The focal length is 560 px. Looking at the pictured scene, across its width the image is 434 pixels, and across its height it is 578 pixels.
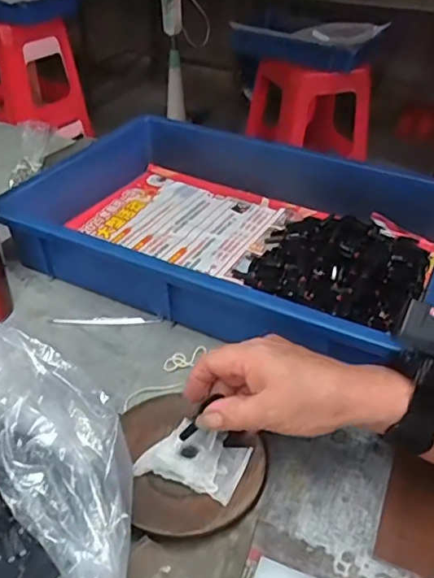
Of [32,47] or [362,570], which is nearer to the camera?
[362,570]

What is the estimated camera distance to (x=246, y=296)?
1.474 feet

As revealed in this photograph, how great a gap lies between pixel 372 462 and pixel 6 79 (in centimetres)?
214.5

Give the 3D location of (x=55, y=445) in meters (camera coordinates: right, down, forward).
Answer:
(-0.092, 0.089, 0.320)

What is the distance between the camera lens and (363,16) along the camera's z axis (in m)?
1.874

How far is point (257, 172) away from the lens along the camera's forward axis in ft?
2.431

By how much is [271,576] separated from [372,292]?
0.285 m

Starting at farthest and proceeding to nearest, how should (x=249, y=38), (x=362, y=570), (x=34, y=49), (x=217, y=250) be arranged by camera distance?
(x=34, y=49) > (x=249, y=38) > (x=217, y=250) > (x=362, y=570)

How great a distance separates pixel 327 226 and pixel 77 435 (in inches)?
16.29

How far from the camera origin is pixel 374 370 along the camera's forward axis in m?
0.359

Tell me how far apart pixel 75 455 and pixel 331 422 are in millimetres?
154

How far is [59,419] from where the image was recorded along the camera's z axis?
326 mm

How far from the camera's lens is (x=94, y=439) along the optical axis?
32.6 cm

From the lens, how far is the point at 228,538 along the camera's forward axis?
1.211 feet

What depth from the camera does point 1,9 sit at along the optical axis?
73.39 inches

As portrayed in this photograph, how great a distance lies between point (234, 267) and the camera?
1.972 feet

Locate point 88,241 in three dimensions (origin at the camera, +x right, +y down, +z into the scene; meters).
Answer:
(-0.118, -0.044, 0.509)

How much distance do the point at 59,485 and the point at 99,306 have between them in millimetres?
264

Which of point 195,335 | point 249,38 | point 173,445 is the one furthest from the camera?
point 249,38

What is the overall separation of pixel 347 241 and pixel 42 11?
1.727 meters

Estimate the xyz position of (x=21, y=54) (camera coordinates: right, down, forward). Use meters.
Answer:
(-0.708, -0.853, 2.004)

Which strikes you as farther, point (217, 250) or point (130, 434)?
point (217, 250)

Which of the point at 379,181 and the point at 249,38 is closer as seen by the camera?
the point at 379,181
